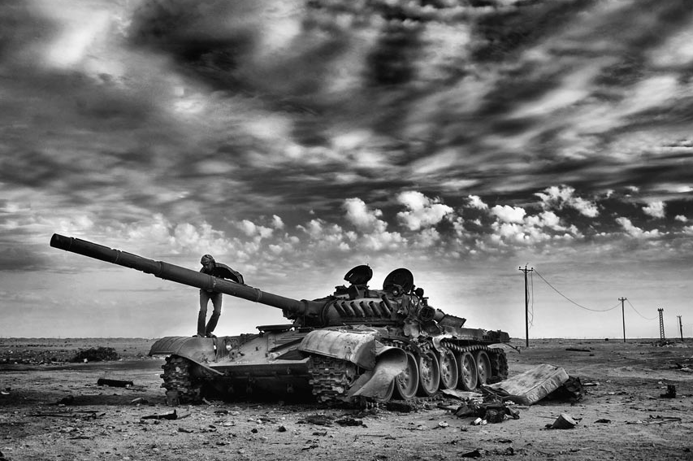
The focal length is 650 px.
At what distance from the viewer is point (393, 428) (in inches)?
407

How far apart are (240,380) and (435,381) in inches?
204

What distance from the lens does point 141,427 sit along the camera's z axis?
33.2 feet

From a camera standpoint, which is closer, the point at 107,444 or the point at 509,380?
the point at 107,444

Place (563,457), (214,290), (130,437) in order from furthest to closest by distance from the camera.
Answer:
(214,290), (130,437), (563,457)

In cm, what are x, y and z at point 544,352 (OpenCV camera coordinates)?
(1395, 861, 4578)

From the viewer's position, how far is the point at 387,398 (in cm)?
1347

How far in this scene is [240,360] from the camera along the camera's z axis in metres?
13.6

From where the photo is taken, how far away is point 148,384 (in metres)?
19.7

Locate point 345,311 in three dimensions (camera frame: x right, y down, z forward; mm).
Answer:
(-20, 1894, 15056)

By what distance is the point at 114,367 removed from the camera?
29959 millimetres

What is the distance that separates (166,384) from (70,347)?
208 feet

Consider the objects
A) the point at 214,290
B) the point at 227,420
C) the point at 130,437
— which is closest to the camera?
the point at 130,437

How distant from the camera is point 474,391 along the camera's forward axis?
18421 mm

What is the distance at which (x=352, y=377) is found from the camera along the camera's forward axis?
12.4 meters

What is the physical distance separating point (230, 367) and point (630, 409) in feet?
26.4

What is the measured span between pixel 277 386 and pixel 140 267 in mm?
3773

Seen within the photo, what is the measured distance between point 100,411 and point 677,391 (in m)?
14.2

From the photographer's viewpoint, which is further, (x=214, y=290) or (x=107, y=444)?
(x=214, y=290)

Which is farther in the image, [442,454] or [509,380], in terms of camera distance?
[509,380]

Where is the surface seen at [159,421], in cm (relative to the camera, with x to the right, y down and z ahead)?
(-316, 324, 1093)

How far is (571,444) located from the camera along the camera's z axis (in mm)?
8436

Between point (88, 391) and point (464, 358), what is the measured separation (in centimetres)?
1029
